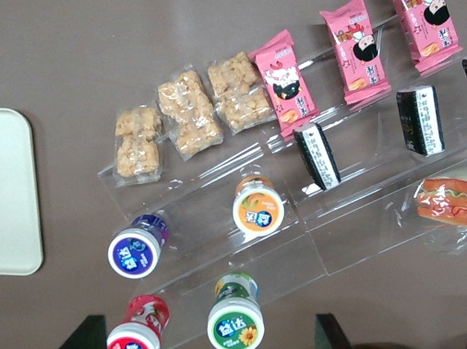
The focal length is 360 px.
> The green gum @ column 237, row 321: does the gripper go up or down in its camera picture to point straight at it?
down
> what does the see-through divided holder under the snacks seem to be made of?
it seems to be made of clear plastic.
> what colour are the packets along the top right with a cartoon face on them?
pink
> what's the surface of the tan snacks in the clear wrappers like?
they look rough and lumpy, with a crumbly texture.
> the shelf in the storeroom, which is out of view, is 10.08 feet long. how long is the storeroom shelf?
the storeroom shelf is 10.08 feet long.
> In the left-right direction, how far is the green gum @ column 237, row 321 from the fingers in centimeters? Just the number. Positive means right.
1.0
